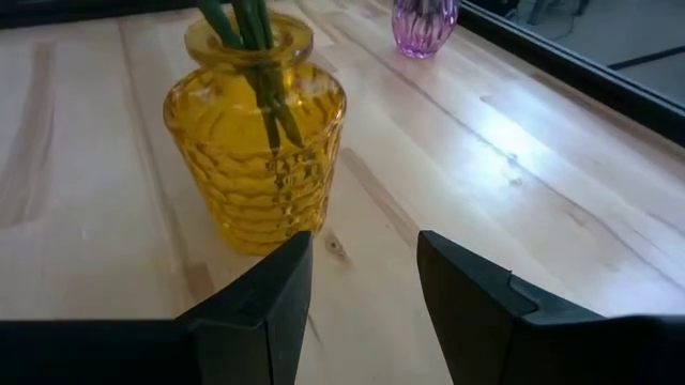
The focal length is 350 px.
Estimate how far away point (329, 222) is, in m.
0.191
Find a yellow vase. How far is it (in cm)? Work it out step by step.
Pixel: (260, 167)
Edge pixels: (185, 162), (339, 86)
Size in the image = sqrt((339 - 185)**2 + (162 - 86)**2) = 172 px
Actual size ~ 6.8 cm
Depth = focal length * actual size / size in the image = 350 * 6.8 / 172 = 13.8 cm
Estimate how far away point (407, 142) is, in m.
0.244
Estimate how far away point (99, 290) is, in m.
0.155
